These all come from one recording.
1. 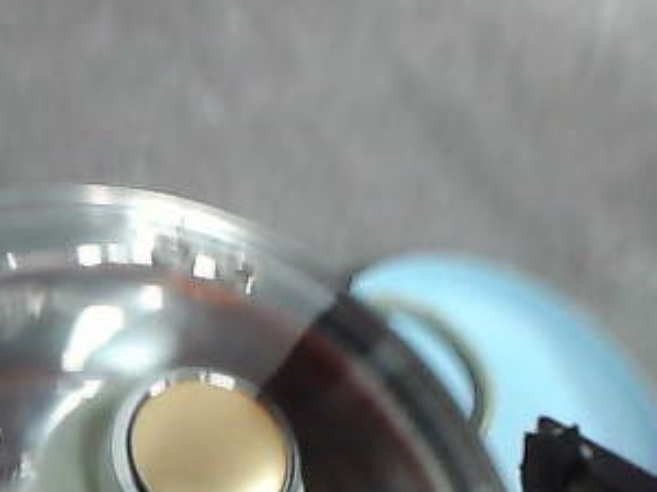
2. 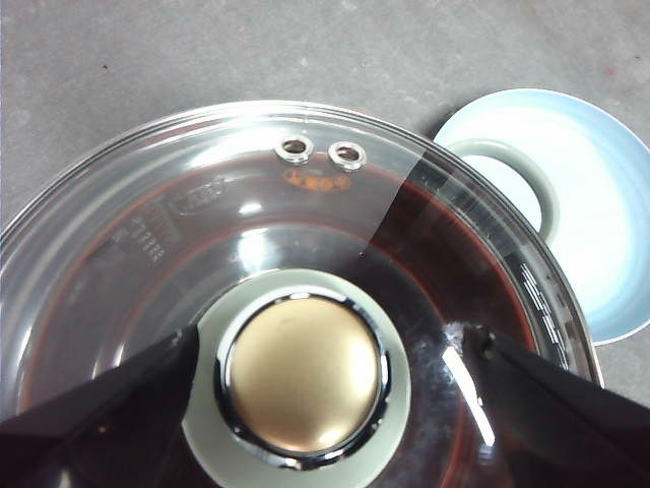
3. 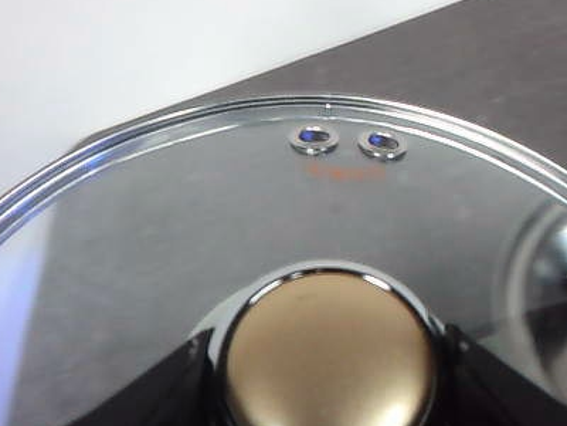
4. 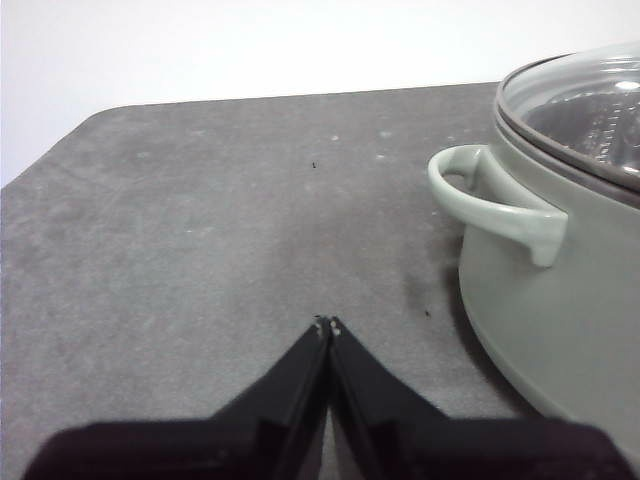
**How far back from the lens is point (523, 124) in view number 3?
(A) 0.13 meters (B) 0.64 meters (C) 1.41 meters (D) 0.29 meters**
(B) 0.64 meters

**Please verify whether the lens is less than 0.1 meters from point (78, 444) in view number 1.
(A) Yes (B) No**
(B) No

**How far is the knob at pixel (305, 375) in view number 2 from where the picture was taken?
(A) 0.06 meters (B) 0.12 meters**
(B) 0.12 meters

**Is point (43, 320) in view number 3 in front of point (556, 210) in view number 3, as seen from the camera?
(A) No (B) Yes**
(A) No

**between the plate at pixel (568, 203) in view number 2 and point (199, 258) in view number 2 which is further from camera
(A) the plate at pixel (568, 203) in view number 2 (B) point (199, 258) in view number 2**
(A) the plate at pixel (568, 203) in view number 2

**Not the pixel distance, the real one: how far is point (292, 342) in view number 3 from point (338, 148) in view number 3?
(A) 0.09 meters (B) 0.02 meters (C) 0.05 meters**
(A) 0.09 meters

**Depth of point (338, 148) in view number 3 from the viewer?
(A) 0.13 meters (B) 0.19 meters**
(B) 0.19 meters

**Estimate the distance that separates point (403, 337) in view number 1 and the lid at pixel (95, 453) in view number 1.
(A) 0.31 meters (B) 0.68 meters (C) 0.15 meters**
(C) 0.15 meters

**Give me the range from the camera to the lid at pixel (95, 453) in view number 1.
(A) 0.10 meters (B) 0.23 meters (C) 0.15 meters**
(B) 0.23 meters

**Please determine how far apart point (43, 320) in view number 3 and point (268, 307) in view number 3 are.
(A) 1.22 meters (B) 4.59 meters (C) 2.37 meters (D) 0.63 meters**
(D) 0.63 meters

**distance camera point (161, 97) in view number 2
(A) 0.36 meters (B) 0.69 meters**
(A) 0.36 meters

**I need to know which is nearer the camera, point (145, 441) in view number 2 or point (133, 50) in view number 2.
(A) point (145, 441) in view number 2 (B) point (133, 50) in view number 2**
(A) point (145, 441) in view number 2

